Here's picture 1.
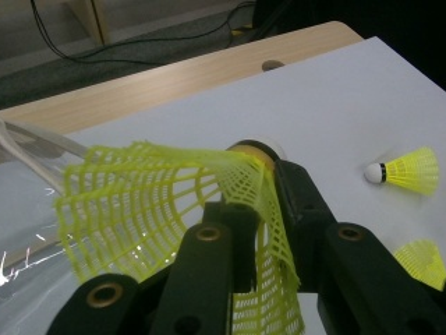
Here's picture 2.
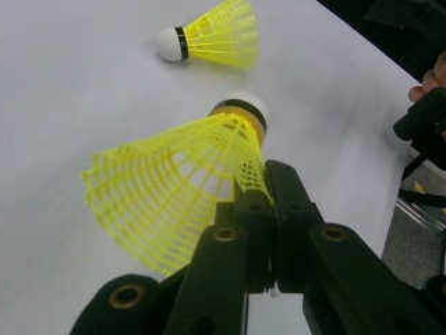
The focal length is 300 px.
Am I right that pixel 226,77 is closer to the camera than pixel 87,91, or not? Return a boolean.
false
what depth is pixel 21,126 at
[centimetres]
19.5 cm
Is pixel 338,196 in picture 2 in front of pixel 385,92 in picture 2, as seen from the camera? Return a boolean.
true
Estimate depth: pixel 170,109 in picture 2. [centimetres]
24.4 cm
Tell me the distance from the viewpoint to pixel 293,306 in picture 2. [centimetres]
20.1 cm
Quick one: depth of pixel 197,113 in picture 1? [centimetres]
45.2 cm
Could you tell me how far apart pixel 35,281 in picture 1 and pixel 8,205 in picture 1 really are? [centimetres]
9.7 cm
